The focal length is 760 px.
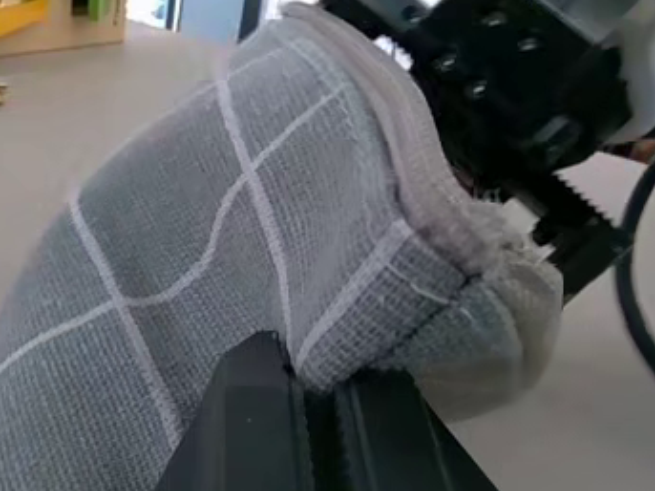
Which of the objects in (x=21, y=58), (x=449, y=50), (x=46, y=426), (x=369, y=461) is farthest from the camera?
(x=21, y=58)

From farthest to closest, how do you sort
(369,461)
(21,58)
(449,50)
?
(21,58) > (449,50) > (369,461)

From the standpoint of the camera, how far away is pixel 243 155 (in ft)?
0.388

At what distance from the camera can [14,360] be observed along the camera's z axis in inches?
4.44

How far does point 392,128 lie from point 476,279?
0.92 inches

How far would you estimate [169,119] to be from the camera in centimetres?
13.7

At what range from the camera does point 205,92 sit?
5.24 inches

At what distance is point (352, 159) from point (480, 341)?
0.027 meters

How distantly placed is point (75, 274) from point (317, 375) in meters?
0.064

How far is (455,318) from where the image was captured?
0.257 feet

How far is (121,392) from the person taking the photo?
101 mm

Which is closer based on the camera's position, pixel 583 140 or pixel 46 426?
pixel 46 426

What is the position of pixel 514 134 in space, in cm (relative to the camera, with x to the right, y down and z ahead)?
(4.1, -2.4, 17.4)

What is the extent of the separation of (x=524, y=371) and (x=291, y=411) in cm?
3.6

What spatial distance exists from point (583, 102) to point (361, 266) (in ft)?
0.379

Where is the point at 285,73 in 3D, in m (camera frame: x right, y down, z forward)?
(-0.007, -0.026, 0.119)

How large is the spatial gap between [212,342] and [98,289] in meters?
0.027

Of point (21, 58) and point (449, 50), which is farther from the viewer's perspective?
point (21, 58)

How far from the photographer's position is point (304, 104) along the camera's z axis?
11.2 cm

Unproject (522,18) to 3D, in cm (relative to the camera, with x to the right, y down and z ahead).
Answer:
(4.1, -4.8, 16.9)

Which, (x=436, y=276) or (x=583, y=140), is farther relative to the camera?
(x=583, y=140)

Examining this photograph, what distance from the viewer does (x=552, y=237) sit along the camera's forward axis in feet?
0.623

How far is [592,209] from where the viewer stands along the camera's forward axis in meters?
0.184
